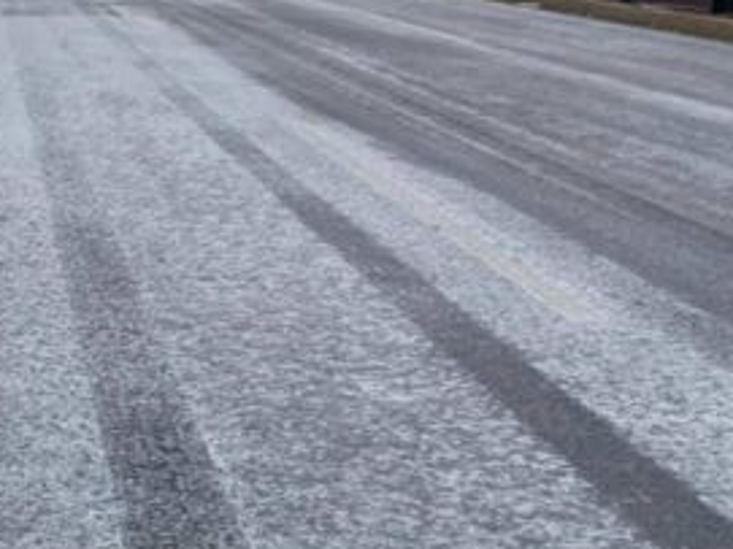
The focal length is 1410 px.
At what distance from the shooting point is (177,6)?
875 inches

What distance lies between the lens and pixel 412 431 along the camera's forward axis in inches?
167

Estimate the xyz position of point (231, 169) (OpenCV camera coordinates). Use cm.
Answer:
(-79, -62, 824)

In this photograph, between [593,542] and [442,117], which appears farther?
[442,117]

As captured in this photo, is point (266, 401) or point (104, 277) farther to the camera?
point (104, 277)

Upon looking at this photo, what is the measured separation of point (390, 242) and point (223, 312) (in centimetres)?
149

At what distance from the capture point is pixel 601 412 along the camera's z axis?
450 cm

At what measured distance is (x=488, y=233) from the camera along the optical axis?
6.86 m

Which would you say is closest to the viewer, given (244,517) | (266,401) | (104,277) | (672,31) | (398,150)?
(244,517)

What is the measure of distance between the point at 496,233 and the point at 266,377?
8.24 ft

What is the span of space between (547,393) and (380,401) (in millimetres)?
560

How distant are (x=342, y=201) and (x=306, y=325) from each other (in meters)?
2.35

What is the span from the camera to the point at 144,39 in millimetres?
16251

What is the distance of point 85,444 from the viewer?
3.89 metres

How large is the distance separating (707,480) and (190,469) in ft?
4.61

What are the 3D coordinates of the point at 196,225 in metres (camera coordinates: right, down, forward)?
(-0.82, -0.23, 6.73)

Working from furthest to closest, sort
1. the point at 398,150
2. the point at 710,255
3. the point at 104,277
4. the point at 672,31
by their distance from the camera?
the point at 672,31, the point at 398,150, the point at 710,255, the point at 104,277

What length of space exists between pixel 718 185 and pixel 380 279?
3.41 m

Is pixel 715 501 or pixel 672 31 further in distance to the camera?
pixel 672 31

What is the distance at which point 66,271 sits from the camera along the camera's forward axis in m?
5.72

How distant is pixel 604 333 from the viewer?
5.34 meters

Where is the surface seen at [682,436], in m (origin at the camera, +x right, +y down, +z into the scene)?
(0.92, 0.48, 4.35)

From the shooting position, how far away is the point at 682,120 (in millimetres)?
11549
